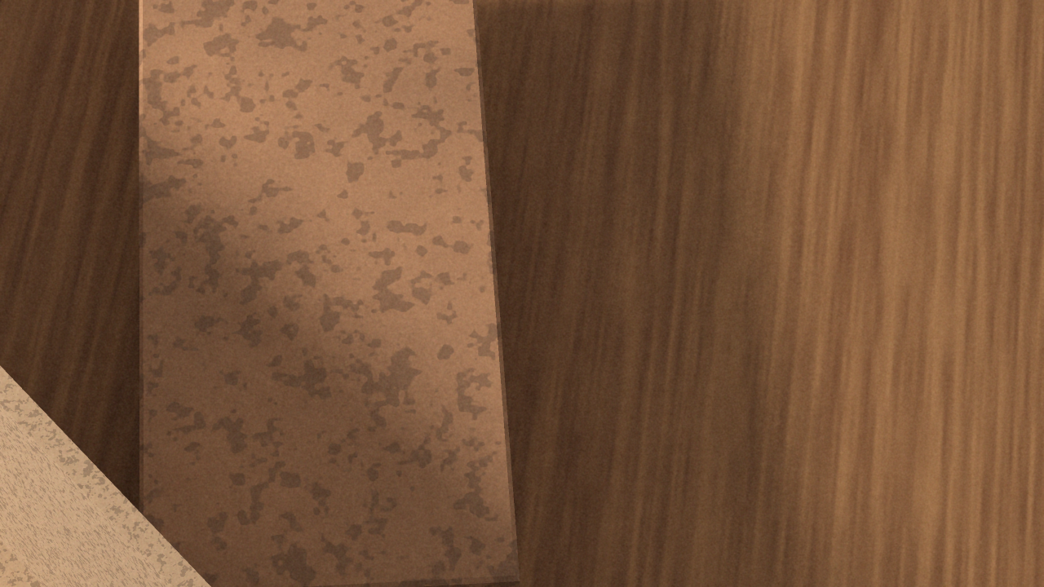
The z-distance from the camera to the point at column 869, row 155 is 61.5 centimetres.
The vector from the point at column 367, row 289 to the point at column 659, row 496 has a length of 6.9 centimetres.
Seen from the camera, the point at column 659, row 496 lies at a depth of 57.2 centimetres.
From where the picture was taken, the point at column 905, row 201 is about 60.9 centimetres away.
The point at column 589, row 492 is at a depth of 57.3 centimetres.
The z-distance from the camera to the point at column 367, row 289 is 56.0 centimetres.
